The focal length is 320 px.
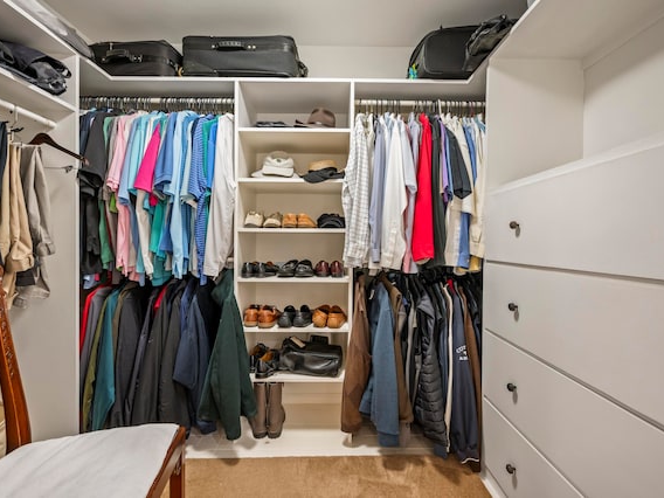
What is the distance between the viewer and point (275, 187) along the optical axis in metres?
1.90

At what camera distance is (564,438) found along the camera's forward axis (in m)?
0.99

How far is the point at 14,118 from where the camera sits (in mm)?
1323

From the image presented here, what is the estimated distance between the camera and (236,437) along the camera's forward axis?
4.99 ft

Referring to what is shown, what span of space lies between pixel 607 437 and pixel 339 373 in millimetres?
1154

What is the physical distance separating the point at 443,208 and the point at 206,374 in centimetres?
144

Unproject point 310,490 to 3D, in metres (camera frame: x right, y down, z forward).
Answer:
(-0.10, 1.07, 1.42)

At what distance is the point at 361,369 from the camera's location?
159 centimetres

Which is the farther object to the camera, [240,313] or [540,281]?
[240,313]

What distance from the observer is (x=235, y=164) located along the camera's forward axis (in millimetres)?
1686

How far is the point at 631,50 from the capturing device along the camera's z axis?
122 cm

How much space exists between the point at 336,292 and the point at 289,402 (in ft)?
2.53

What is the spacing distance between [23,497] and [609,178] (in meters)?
1.73

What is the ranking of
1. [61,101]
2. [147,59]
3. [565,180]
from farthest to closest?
[147,59] > [61,101] > [565,180]

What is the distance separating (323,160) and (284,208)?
40 cm

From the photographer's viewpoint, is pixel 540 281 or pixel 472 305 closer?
pixel 540 281

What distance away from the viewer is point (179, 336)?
161 centimetres

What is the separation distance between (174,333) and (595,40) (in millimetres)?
2267

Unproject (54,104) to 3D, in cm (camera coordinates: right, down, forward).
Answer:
(-121, -63, 138)

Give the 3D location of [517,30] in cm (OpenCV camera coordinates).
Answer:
(73, -86, 126)

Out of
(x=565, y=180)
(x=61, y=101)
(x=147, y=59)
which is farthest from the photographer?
(x=147, y=59)

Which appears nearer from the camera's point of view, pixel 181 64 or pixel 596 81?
pixel 596 81

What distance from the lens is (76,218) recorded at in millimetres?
1462
